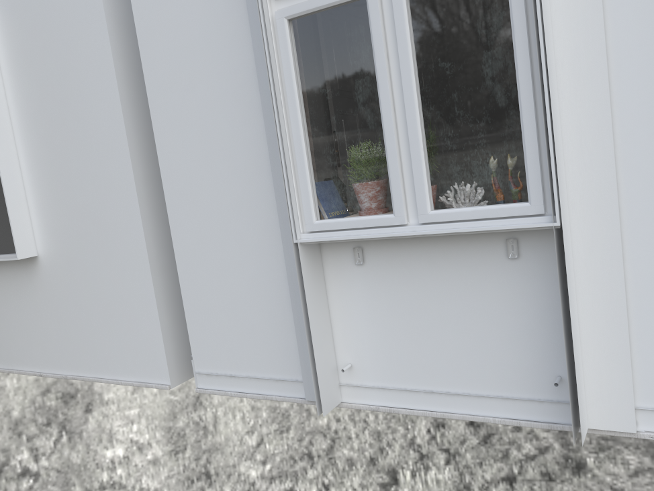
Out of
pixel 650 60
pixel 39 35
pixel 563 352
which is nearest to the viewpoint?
pixel 650 60

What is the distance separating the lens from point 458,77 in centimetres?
214

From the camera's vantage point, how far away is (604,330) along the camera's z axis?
2.13 metres

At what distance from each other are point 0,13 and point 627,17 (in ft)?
11.2

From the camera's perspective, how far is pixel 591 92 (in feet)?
6.58

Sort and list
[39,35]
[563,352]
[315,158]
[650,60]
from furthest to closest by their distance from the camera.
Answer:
[39,35] → [315,158] → [563,352] → [650,60]

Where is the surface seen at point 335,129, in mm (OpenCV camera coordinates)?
(34, -475, 2429)

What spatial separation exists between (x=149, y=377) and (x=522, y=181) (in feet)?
7.92

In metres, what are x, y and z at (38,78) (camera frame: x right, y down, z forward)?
(-1.69, -0.98, 3.49)

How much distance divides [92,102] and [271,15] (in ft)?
4.43

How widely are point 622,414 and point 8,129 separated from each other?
364 centimetres

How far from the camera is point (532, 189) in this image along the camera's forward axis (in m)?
2.06

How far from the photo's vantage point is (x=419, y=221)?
2288 mm

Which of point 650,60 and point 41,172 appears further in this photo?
point 41,172

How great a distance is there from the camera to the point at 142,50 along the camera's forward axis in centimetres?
304

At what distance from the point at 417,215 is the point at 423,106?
42cm

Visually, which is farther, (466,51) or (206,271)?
(206,271)

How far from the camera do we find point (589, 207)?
81.7 inches

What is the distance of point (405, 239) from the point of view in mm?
2486

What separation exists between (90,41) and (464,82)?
7.03 feet

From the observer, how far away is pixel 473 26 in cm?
208

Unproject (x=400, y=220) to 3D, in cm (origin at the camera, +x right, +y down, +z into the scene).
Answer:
(29, -10, 233)

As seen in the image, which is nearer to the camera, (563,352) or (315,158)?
(563,352)
